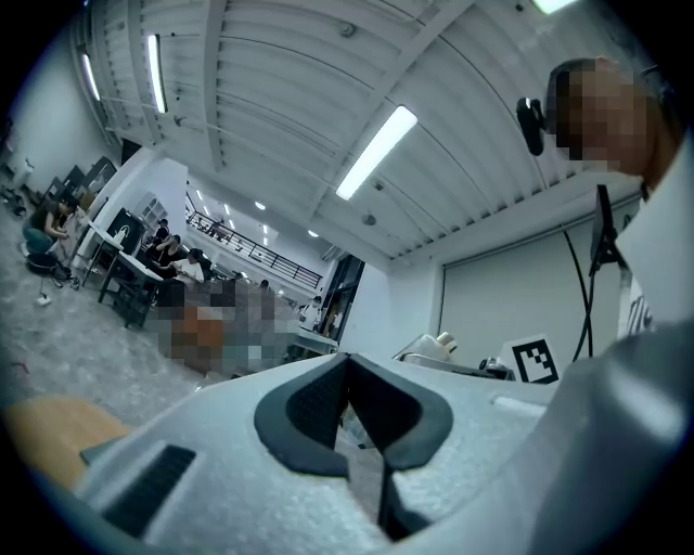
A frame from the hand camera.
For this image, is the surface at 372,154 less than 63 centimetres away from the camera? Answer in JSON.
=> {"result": false}
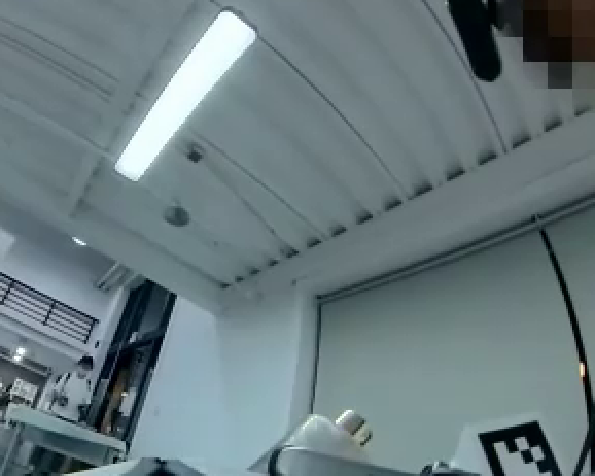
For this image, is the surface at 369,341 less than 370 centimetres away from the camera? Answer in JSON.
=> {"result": true}
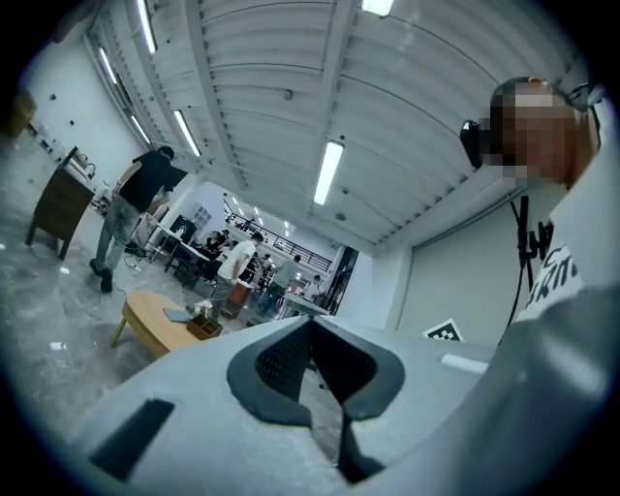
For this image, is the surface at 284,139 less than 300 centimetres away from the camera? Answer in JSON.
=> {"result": true}
